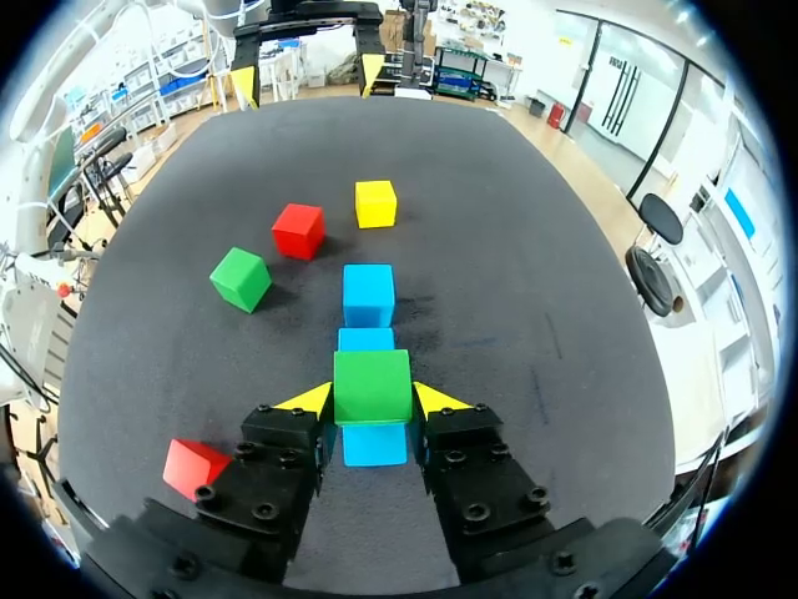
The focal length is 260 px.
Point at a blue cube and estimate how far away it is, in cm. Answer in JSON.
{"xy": [369, 300], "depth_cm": 15.3}
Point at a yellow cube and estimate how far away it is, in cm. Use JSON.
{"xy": [375, 199], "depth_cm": 20.5}
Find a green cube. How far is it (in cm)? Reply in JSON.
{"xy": [242, 280], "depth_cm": 15.4}
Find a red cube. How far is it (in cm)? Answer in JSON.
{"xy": [297, 231], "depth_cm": 18.0}
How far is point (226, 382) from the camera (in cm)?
14.4
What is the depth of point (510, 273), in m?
0.21
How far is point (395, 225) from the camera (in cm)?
22.8
